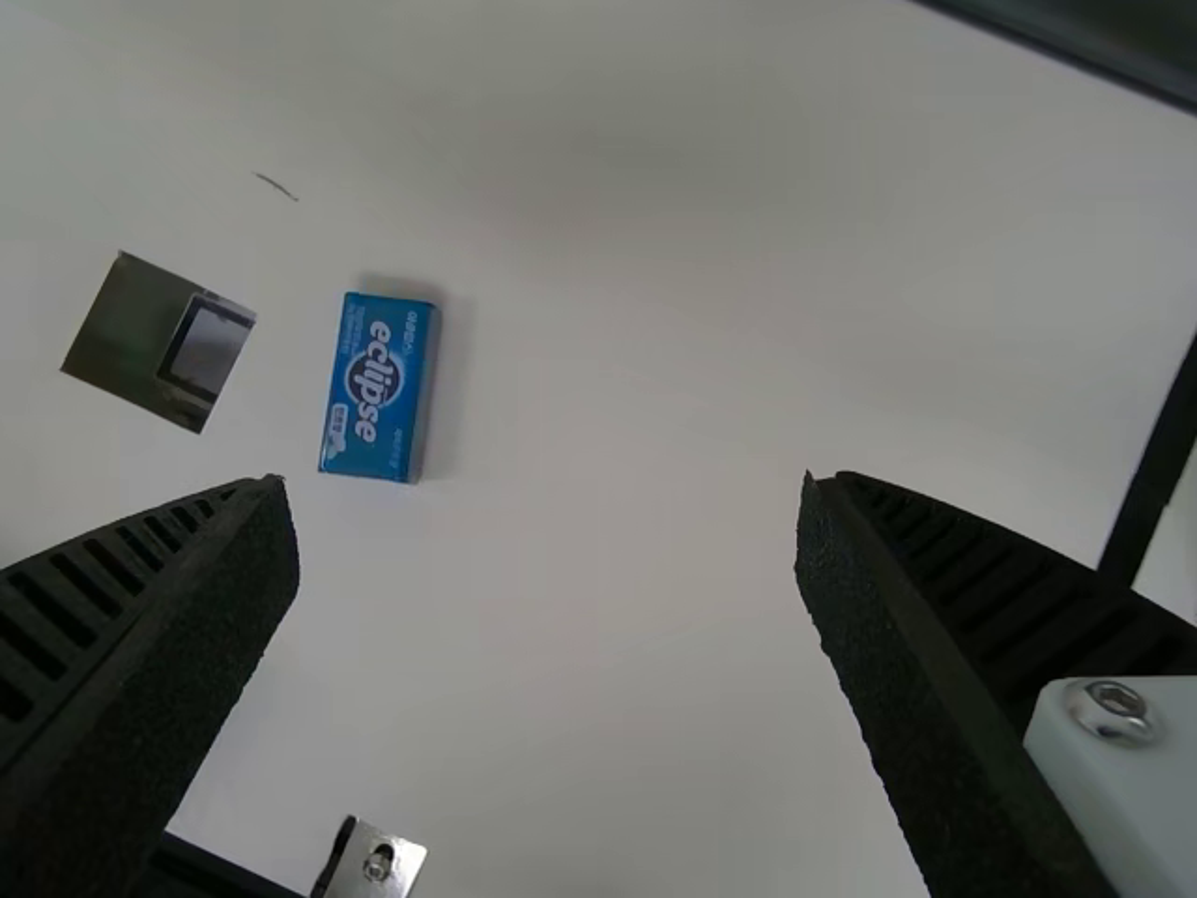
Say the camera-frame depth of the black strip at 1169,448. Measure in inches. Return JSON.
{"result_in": 12.8}

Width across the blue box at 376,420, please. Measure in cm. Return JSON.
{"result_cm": 4.0}

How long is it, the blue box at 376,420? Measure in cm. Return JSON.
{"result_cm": 7.5}

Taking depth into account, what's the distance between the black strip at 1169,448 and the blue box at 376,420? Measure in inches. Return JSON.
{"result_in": 13.7}

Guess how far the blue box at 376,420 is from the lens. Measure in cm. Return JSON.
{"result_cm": 30.5}

